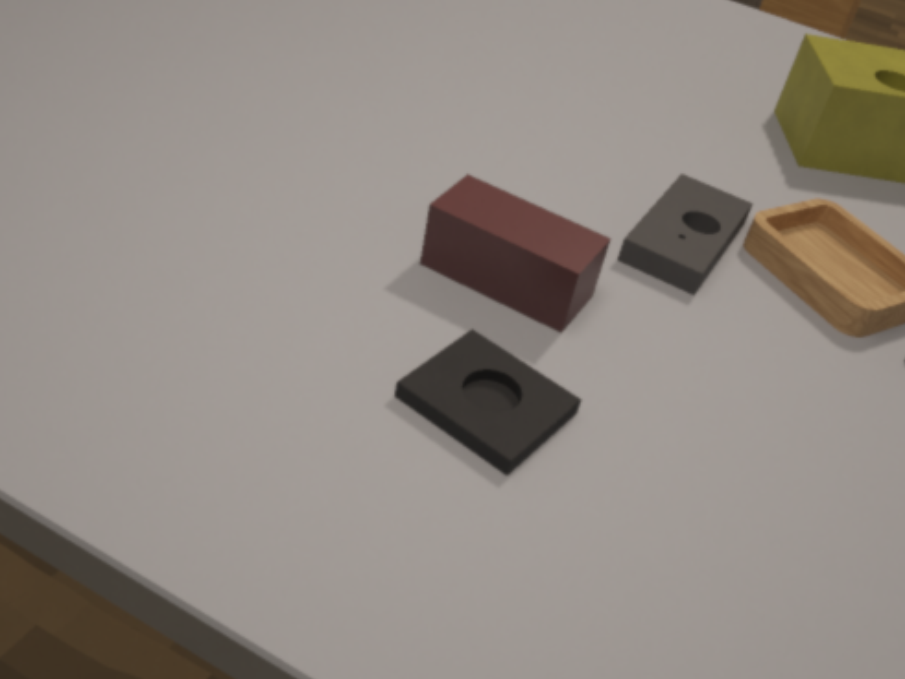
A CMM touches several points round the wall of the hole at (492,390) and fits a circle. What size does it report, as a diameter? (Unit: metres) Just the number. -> 0.028
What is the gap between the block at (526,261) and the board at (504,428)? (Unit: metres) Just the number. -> 0.038
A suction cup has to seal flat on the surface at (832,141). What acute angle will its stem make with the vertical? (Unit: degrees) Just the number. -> 90
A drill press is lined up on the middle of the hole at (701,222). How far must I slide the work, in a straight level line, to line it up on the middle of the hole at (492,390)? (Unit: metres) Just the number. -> 0.204
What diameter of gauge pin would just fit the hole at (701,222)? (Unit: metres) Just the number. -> 0.024
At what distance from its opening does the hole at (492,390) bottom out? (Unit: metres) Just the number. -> 0.007
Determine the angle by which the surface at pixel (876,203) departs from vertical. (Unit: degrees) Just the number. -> 90
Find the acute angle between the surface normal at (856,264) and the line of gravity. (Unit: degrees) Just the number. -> 1
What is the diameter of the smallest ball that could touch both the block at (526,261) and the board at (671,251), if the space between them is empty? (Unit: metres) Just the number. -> 0.041
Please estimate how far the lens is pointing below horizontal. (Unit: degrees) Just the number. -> 40
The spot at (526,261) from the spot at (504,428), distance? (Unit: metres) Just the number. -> 0.100
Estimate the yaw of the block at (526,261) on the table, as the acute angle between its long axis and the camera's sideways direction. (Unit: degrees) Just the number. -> 31
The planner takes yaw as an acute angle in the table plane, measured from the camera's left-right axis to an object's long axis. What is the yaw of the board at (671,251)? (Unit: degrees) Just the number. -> 59
